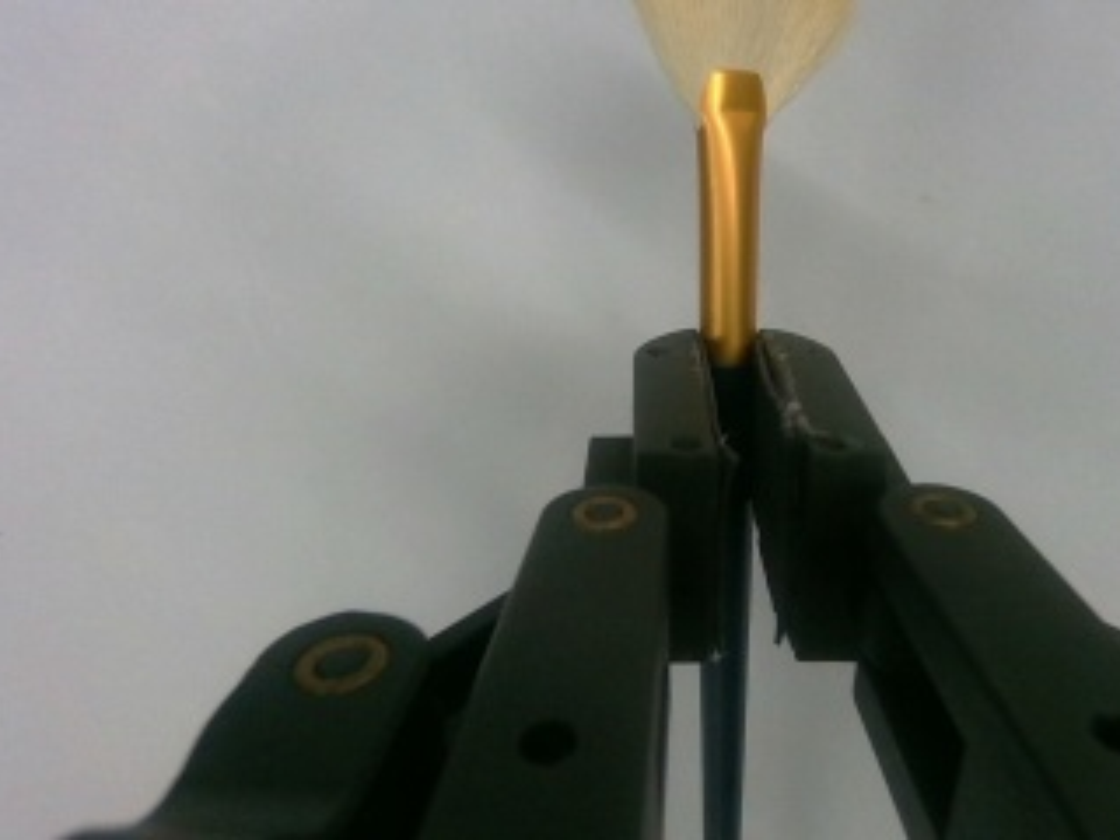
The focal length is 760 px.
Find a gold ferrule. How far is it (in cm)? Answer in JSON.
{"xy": [733, 103], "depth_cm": 8.4}
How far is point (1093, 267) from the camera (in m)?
0.138
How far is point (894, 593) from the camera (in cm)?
6.9
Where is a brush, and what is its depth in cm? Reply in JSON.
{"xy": [740, 47], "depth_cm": 9.0}
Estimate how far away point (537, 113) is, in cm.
14.9
